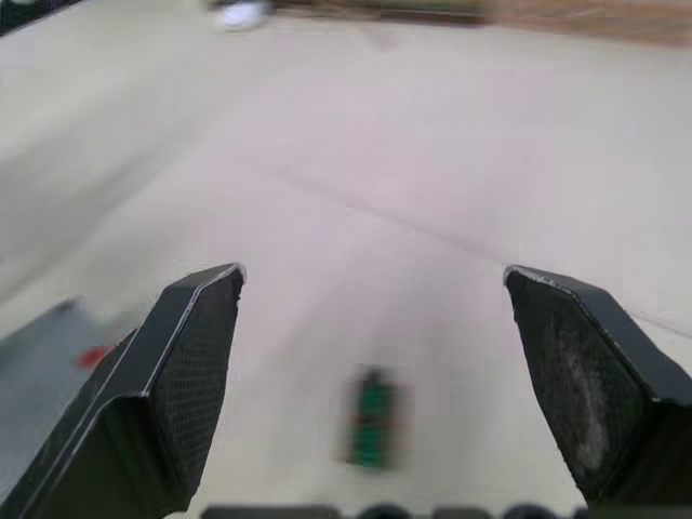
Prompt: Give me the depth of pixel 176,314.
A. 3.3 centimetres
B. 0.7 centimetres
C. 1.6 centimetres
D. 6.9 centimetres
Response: D

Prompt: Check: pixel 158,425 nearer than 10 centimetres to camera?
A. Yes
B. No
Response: A

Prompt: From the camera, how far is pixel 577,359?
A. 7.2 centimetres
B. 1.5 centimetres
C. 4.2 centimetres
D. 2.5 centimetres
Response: A

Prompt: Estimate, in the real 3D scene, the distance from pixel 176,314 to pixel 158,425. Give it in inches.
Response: 0.7 inches.

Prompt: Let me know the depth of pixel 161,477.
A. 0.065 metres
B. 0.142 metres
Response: A

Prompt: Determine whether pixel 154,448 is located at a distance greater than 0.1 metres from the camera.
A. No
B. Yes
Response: A

